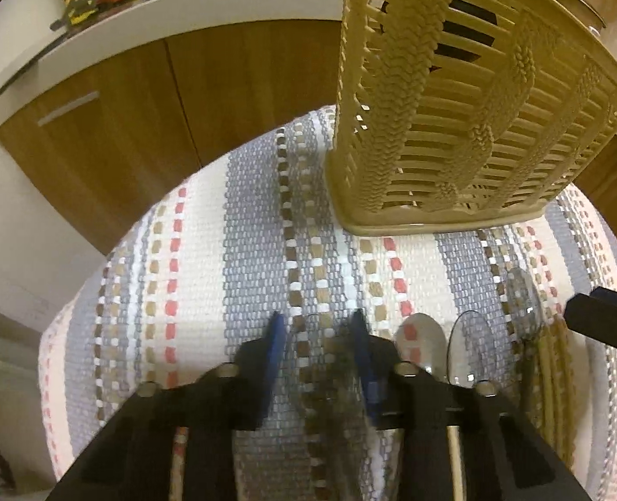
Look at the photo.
What is the Euclidean distance between the striped woven mat near (240, 243) and the tan slotted utensil basket near (455, 107)?
Roughly 5.0 inches.
What is the Euclidean distance between the spoon near (341, 384) and the surface at (178, 164)?
Roughly 15.7 inches.
What is the Euclidean distance between the surface at (273, 329) and the surface at (235, 308)?
Roughly 1.4 inches.
What is the Euclidean distance between the surface at (274, 352) and the surface at (541, 177)?
Roughly 7.0 inches.
What is the Euclidean distance between the surface at (103, 204) and the surface at (442, 350)?
Roughly 23.0 inches.
distance from camera to the surface at (541, 177)?
Roughly 4.5 inches.
Along the viewing direction, how far away is the striped woven mat near (240, 243)?
Roughly 6.0 inches.
Find the depth of the surface at (103, 204).
Roughly 16.6 inches.
